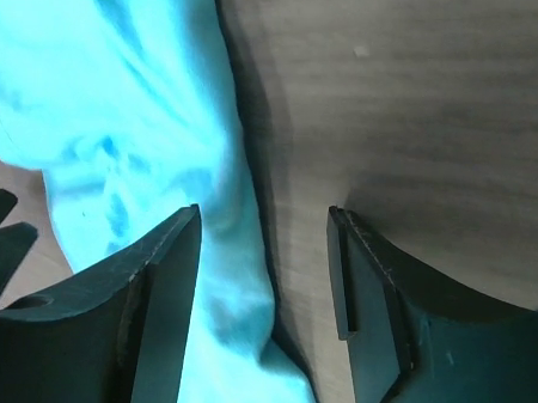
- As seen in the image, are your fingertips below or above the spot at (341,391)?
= Above.
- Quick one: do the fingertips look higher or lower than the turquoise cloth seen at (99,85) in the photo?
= Lower.
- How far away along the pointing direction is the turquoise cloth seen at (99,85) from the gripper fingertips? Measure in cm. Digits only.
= 5.8
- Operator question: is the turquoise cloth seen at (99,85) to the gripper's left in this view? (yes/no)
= Yes.
